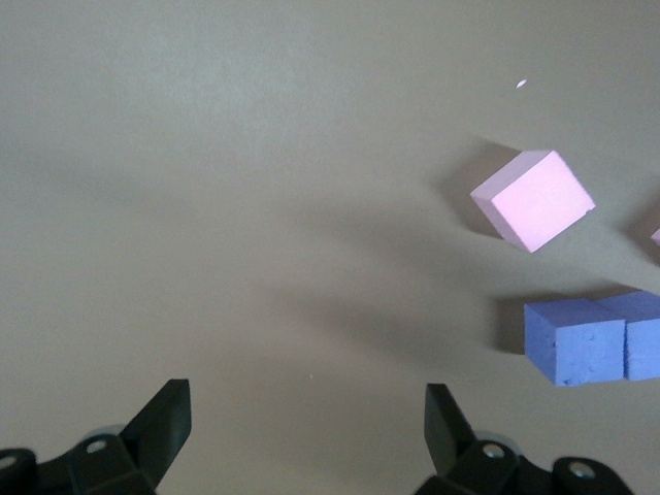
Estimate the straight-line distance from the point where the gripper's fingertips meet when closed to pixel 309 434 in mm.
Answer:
313

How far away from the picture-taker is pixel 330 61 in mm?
359

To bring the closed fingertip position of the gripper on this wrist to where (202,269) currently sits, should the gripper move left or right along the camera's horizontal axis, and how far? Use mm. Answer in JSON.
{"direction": "left", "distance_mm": 121}

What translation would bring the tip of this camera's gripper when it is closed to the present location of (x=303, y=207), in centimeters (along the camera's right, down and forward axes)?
(-1.8, -10.5, 22.3)

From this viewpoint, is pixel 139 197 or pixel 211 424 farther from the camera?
pixel 211 424

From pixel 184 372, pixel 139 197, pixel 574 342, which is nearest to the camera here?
pixel 574 342

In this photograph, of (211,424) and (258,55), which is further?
(211,424)

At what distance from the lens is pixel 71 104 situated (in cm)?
36.8

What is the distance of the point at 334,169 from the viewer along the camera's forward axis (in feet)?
1.245

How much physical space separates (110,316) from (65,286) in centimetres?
5.4

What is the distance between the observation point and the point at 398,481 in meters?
0.455

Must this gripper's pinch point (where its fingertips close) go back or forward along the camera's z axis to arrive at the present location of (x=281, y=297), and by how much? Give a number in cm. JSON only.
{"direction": "forward", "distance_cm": 24.4}

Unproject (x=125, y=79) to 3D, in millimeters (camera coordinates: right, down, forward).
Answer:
(-190, -157, 363)

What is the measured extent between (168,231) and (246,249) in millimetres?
79

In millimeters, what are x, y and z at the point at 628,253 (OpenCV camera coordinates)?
(295, 1, 396)

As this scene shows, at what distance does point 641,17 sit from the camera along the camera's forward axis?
0.349 meters

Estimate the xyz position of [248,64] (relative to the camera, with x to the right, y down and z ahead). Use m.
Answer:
(-0.077, -0.169, 0.359)

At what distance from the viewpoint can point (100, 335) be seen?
16.47 inches

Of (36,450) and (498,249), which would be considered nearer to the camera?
(498,249)

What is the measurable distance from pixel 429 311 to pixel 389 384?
0.091 meters

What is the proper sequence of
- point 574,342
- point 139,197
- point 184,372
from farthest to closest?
point 184,372
point 139,197
point 574,342

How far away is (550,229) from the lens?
1.083 feet

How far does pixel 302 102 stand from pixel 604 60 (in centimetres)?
27.5

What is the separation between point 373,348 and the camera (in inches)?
16.52

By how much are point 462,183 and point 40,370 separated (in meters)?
0.483

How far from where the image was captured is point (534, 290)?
0.405m

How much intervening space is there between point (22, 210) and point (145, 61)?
0.192 metres
